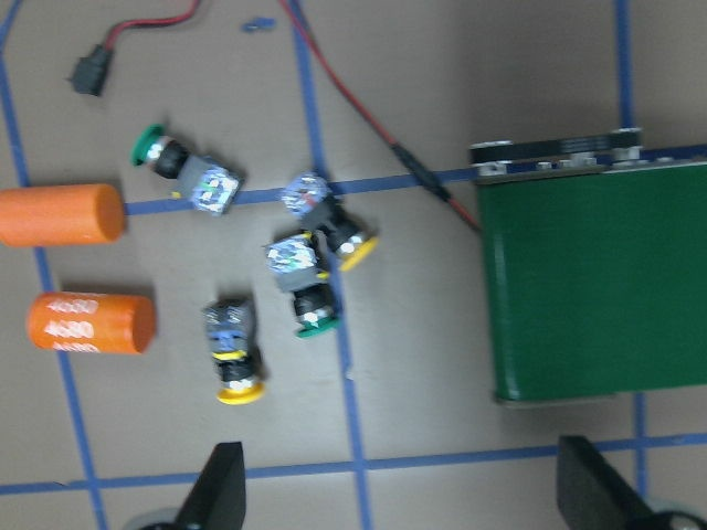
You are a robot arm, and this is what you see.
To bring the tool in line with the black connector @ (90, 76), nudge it left.
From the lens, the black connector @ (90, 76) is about 15in away.
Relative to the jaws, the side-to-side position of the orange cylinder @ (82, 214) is 8in to the left.
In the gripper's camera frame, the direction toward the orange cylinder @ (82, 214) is up.
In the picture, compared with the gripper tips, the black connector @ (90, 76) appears higher.
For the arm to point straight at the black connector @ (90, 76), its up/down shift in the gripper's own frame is 7in up.
